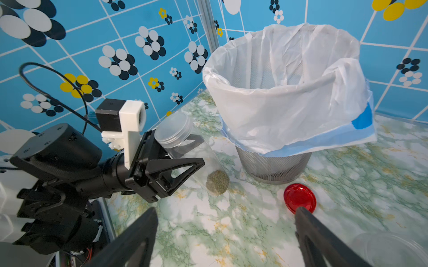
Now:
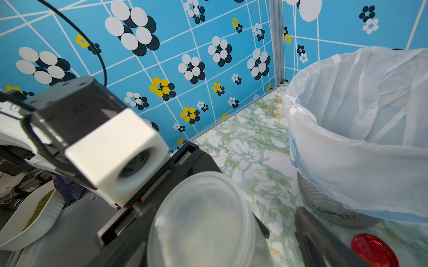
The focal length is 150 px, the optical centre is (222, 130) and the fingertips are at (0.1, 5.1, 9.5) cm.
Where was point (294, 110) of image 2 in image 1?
[208, 77]
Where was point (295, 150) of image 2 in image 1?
[222, 121]
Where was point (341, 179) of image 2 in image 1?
[256, 132]
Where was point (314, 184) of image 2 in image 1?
[242, 147]
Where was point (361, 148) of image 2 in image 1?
[256, 94]
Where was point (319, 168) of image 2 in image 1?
[237, 128]
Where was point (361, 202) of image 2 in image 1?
[272, 147]
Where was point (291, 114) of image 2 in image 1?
[206, 81]
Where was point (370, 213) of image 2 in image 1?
[277, 152]
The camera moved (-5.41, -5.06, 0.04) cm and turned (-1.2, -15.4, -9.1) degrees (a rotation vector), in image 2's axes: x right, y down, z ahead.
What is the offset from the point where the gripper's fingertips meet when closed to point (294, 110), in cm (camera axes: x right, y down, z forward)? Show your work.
Match in image 1: (208, 77)
Lens distortion: small
Without the rotation = (208, 77) rotated by (1.2, 15.4, 9.1) degrees = (258, 74)
Shift in x = 258 - 294 = -36 px
Pixels from centre = 258 - 222 = 36 px
Depth = (focal length * move right - pixels from centre * move ahead) / shift = (150 * (-5.41) - 36 * 0.04) / (-36) = (-811.5 - 1.44) / (-36) = -812.94 / (-36) = 22.6 cm
Right of the camera ≈ 10.8 cm
Down from the camera ≈ -2.8 cm
Offset = (right, down, depth) - fingertips = (10.8, -2.8, 22.6) - (0.1, 5.1, 9.5) = (10.7, -7.9, 13.1) cm
If I closed now, would that point be between the fingertips? no
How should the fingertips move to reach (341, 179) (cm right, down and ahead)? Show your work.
Match in image 1: (256, 132)
Lens distortion: small, but non-square pixels can throw off triangulation
Depth ≈ 19.7 cm
Right of the camera ≈ 15.7 cm
Down from the camera ≈ 6.0 cm
Offset = (right, down, depth) - fingertips = (15.7, 6.0, 19.7) - (0.1, 5.1, 9.5) = (15.6, 0.9, 10.2) cm
If I closed now, would that point be between the fingertips? no
